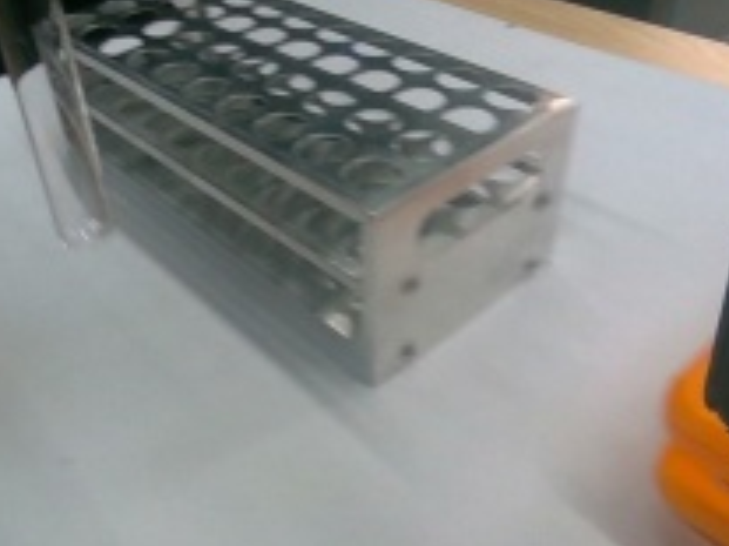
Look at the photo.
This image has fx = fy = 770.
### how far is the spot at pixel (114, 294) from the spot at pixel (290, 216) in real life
9.4 cm

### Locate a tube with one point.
(40, 79)

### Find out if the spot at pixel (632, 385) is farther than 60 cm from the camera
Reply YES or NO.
NO

